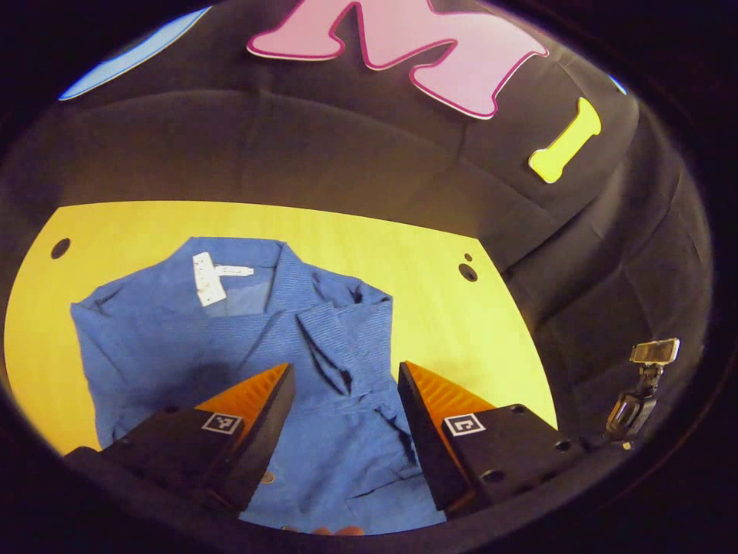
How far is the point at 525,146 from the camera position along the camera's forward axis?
0.301m

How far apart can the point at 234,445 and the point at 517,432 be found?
0.095 m

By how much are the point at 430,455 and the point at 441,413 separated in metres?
0.022

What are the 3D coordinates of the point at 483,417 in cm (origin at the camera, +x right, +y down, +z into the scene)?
(4.5, 5.9, 7.2)

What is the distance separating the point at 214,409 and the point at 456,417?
9.9 centimetres

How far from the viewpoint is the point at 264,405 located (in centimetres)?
8.8

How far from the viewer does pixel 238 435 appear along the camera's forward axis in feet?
0.192

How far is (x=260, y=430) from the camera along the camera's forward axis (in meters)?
0.070

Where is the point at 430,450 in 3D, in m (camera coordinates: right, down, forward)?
(0.027, 0.078, 0.073)

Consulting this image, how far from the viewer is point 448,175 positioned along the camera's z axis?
0.376 meters

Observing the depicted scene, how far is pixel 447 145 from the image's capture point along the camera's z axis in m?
0.321

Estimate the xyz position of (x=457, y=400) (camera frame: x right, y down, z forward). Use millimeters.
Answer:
(42, 64, 95)

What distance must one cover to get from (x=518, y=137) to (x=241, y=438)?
0.496m

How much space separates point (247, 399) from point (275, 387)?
0.020 m

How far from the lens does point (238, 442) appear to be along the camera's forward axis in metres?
0.055

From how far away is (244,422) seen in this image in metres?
0.069

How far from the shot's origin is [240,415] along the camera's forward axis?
0.243ft

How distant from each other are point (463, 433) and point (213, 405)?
10.2 centimetres
